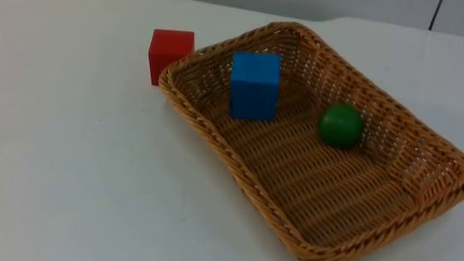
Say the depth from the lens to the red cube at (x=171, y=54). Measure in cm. 58 centimetres
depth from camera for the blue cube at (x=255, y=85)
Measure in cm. 51 centimetres
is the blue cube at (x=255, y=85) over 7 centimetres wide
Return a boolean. false
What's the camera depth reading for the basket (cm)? 45 centimetres
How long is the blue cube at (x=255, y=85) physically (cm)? 7 centimetres
